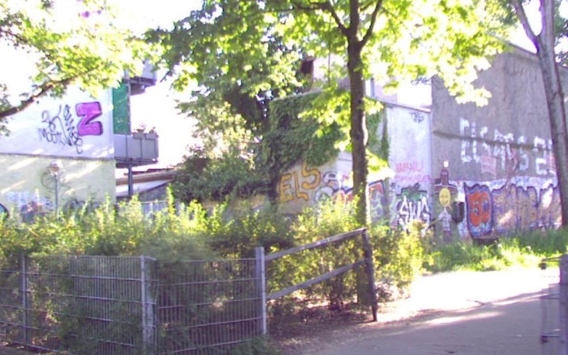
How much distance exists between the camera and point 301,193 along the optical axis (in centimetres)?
1889

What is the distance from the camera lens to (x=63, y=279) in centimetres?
697

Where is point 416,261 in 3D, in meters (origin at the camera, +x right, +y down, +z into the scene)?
(2.25, 1.39, 11.23)

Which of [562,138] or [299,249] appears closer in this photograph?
[299,249]

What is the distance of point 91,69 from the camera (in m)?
11.1

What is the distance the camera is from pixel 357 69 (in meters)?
10.7

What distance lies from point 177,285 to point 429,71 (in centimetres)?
812

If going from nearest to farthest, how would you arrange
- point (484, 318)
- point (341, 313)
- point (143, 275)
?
point (143, 275)
point (484, 318)
point (341, 313)

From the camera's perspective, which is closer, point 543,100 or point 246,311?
point 246,311

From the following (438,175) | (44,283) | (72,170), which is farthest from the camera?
(72,170)

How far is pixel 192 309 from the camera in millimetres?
6121

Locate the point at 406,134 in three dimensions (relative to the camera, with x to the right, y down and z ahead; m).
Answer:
(3.96, -1.35, 21.50)

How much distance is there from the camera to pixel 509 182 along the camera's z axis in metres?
26.5

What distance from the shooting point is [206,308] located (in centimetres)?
633

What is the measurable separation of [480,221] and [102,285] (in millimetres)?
19995

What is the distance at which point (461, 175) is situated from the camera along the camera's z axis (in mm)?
23772

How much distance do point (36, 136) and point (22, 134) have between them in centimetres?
53

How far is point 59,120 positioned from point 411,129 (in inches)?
506

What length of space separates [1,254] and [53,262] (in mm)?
1572

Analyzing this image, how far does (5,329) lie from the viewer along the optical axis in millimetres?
8664

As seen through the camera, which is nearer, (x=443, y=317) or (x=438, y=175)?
(x=443, y=317)

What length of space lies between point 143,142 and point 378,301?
2066cm

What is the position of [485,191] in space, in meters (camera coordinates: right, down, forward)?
(7.57, 0.51, 24.94)
